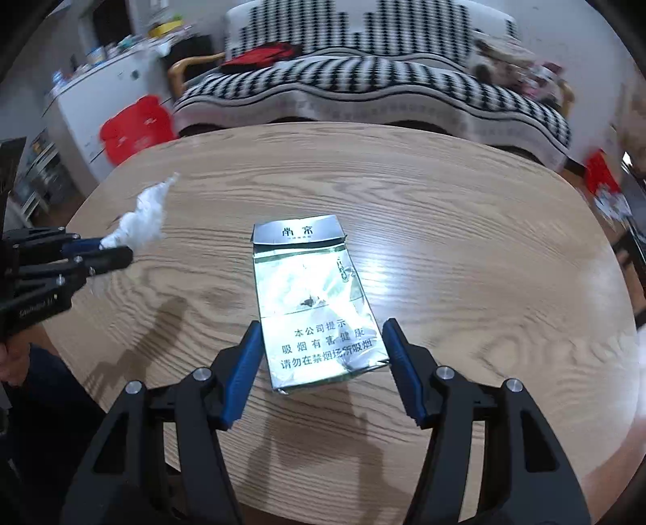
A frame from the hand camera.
Relative to the camera, the flattened cigarette pack at (311, 299) sits at a depth of 12cm.
Of the surface at (378, 282) and the surface at (304, 428), the one nearer the lens is the surface at (304, 428).
Of the surface at (268, 257) and the surface at (151, 164), the one with the larger depth is the surface at (151, 164).
From where the picture was taken, the surface at (466, 223) is about 25cm away.
The flattened cigarette pack at (311, 299) and the surface at (378, 282) sit about 10cm from each other.
